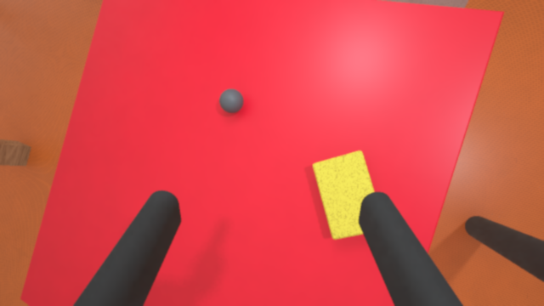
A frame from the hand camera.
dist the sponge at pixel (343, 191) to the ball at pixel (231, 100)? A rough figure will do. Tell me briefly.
Just about 22 centimeters.
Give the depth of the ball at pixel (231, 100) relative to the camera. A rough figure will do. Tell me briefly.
45 centimeters.
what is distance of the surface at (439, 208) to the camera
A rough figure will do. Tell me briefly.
It's about 38 centimeters away.
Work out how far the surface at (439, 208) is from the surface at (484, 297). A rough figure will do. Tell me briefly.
They're about 108 centimeters apart.
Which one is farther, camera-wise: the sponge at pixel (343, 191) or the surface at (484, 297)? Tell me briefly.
The surface at (484, 297) is deeper.
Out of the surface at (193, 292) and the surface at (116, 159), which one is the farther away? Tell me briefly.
the surface at (116, 159)
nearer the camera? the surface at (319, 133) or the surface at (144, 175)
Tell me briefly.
That would be the surface at (319, 133).
